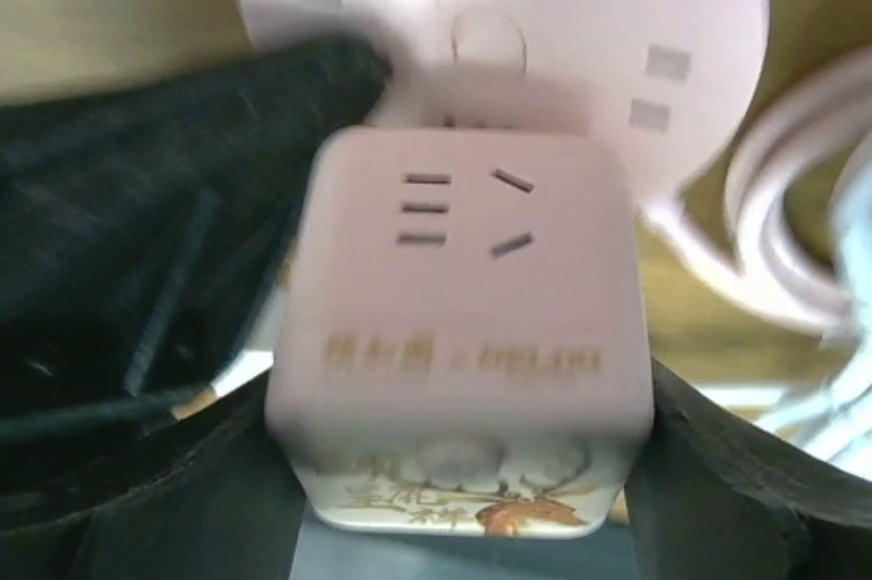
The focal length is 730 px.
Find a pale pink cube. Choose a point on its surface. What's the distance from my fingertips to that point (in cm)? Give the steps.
Where the fingertips would meet: pixel (466, 363), depth ≈ 14.9 cm
Pale pink cube: pixel (461, 311), depth ≈ 11.2 cm
Forward = object depth - fingertip depth = 11.2 - 14.9 = -3.7 cm
Right of the fingertips ≈ 0.1 cm
Down from the fingertips ≈ -1.3 cm
Straight-line distance = √(forward² + right² + down²) = √((-3.7)² + 0.1² + (-1.3)²) = 3.9 cm
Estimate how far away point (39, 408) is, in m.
0.12
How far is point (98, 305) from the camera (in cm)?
13.4
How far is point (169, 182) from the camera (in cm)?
11.9
